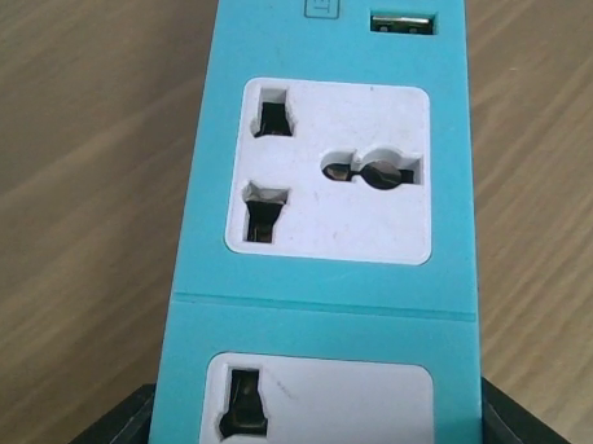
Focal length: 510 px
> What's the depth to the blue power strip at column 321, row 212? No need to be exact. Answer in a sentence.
The image puts the blue power strip at column 321, row 212 at a depth of 8 centimeters.
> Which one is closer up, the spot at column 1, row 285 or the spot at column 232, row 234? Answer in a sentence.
Weighing the spot at column 1, row 285 against the spot at column 232, row 234 for camera distance, the nearer is the spot at column 232, row 234.
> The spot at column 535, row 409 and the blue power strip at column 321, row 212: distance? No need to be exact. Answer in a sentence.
The blue power strip at column 321, row 212 lies at a distance from the spot at column 535, row 409 of about 7 centimeters.
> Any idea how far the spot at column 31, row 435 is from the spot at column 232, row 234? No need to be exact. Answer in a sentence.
From the spot at column 31, row 435 to the spot at column 232, row 234 it is 6 centimeters.
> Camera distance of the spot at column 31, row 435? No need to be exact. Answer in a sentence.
The z-distance from the camera to the spot at column 31, row 435 is 10 centimeters.
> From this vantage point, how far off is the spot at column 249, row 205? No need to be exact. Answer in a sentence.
Looking through the camera, the spot at column 249, row 205 is about 9 centimeters away.
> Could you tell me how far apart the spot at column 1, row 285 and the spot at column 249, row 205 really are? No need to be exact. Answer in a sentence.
Taking depth into account, the spot at column 1, row 285 and the spot at column 249, row 205 are 6 centimeters apart.
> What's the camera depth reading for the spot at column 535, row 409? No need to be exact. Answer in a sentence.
Measured from the camera, the spot at column 535, row 409 is 11 centimeters away.
